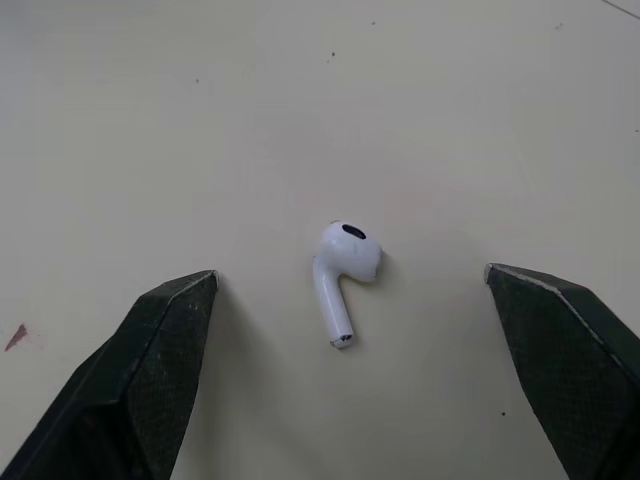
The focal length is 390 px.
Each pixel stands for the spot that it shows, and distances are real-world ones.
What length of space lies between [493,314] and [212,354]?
0.073 meters

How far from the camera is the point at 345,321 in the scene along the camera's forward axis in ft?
0.319

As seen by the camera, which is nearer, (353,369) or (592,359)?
(592,359)

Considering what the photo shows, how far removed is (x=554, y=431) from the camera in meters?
0.072

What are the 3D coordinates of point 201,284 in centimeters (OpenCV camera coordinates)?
(-2.7, 0.9, 8.7)

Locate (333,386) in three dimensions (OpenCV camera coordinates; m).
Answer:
(0.003, 0.035, 0.095)

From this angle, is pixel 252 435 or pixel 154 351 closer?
pixel 154 351

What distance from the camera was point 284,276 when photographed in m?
0.105

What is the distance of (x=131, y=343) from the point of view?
6.4 cm

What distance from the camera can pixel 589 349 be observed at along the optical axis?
6.3 cm

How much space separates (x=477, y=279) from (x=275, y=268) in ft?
0.179

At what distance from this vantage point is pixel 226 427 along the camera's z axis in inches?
3.60

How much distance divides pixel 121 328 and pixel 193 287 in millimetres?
20

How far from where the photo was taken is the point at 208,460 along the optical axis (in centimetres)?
8.8

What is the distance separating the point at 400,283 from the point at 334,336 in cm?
2.3

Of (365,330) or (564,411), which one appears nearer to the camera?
(564,411)

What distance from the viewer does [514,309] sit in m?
0.087

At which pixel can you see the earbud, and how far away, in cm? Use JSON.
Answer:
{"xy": [347, 254], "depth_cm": 9.9}
